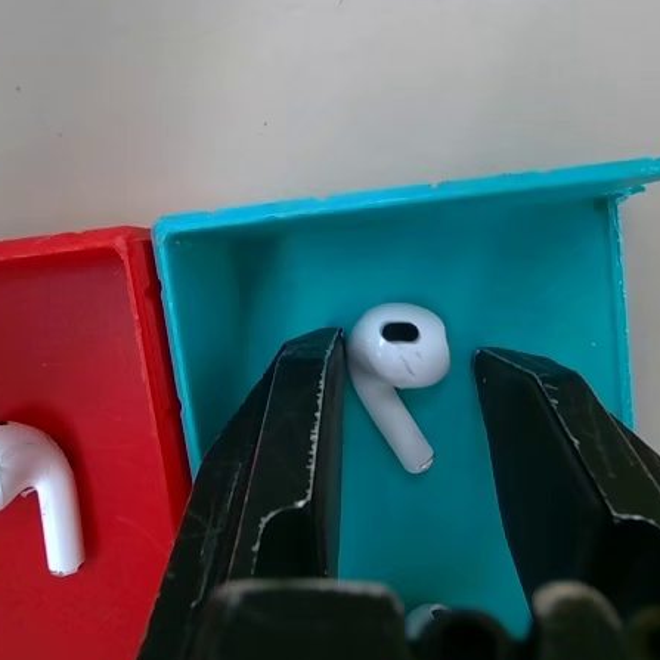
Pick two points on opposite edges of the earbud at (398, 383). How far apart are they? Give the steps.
True span: about 2.8 cm
Opposite edges: (398, 303), (398, 461)
Span in pixels = 461 - 303 = 158 px
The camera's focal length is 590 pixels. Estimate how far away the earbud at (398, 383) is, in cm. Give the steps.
Distance from the camera = focal length * true span / span in pixels = 590 * 2.8 / 158 = 10.5 cm
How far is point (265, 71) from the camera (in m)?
0.10
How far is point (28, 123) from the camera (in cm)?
10.0
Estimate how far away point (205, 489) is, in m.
0.06
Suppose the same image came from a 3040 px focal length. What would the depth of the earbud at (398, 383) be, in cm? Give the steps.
Distance from the camera = focal length * true span / span in pixels = 3040 * 2.8 / 158 = 53.9 cm
